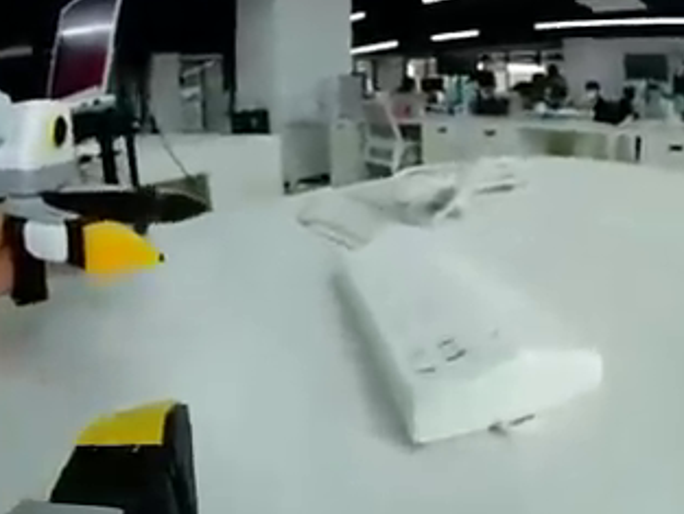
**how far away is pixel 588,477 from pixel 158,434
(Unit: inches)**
6.1 inches.

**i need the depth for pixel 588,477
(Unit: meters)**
0.150 meters.

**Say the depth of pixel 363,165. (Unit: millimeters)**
3643 millimeters.

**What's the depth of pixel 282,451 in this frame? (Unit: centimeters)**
19.0 centimeters.

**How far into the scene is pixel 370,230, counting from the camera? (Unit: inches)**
20.5 inches.

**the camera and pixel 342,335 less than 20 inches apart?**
Yes.

